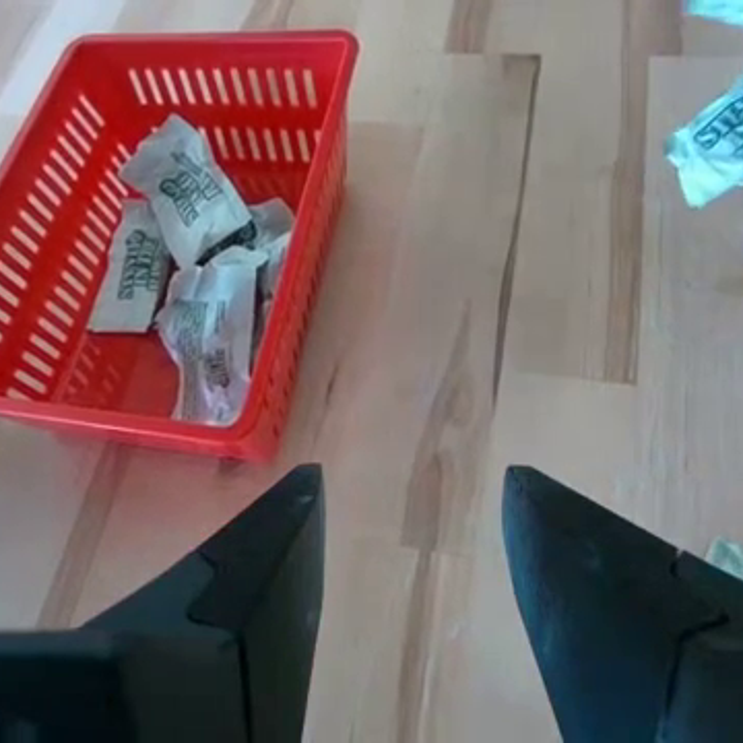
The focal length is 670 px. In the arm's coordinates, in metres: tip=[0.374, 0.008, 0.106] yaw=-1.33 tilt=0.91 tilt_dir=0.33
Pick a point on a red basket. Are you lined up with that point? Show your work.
Red basket: pixel (3, 358)
Going straight down, the gripper lands at: (431, 622)
Offset right in the image ≈ -0.136 m
Offset up in the image ≈ 0.082 m
Image right, in the arm's axes = (cos(yaw), sin(yaw)) = (cos(-1.33), sin(-1.33)) = (0.238, -0.971)
Image up, in the arm's axes = (-sin(yaw), cos(yaw)) = (0.971, 0.238)
Move = offset right × image right + offset up × image up = -0.136 × (0.238, -0.971) + 0.082 × (0.971, 0.238) = (0.047, 0.152) m
New position = tip + move = (0.374, 0.008) + (0.047, 0.152) = (0.421, 0.160) m
Distance to move = √(0.047² + 0.152²) = 0.159 m
Lined up (within 0.02 m)? 0.159 ≥ 0.02, so no
